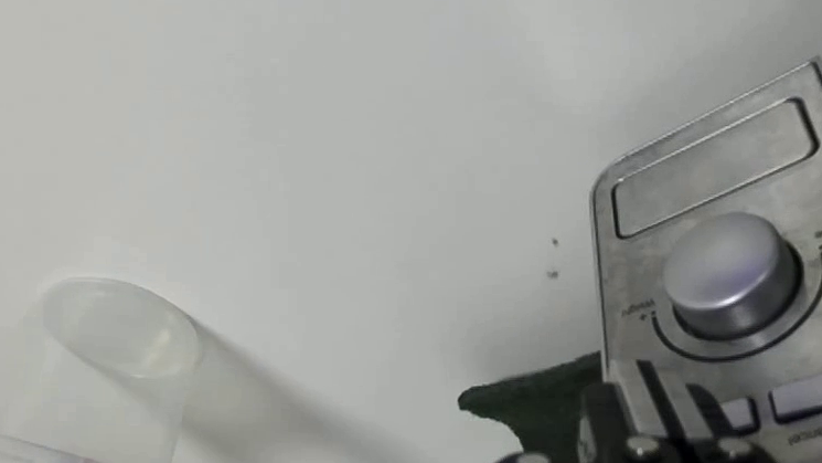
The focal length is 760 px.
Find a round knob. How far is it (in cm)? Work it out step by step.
Location: (730, 273)
Endpoints: (672, 305), (791, 245)
Apparent span = √((791 - 672)² + (305 - 245)²) = 133 px
True span ≈ 3.1 cm
Distance = focal length × true span / apparent span = 760 × 3.1 / 133 = 17.7 cm
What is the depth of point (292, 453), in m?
0.445
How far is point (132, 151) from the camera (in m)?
0.282
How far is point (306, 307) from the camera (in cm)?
34.5
